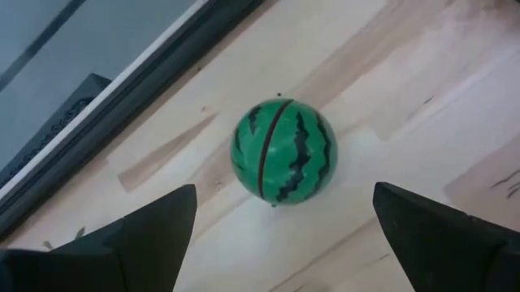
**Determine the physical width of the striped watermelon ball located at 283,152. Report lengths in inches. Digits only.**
2.3

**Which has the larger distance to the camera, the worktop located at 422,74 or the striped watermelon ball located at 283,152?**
worktop

